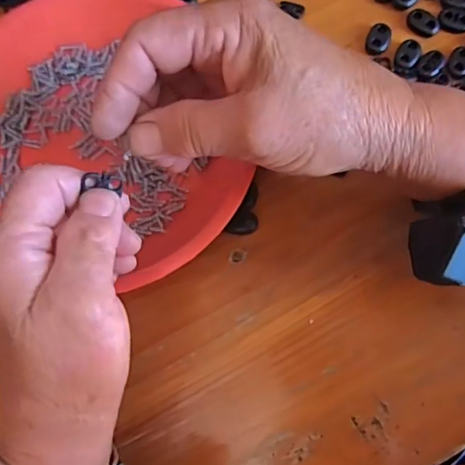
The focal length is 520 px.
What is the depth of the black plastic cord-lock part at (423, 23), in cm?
34.1
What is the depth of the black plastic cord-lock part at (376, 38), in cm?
34.0
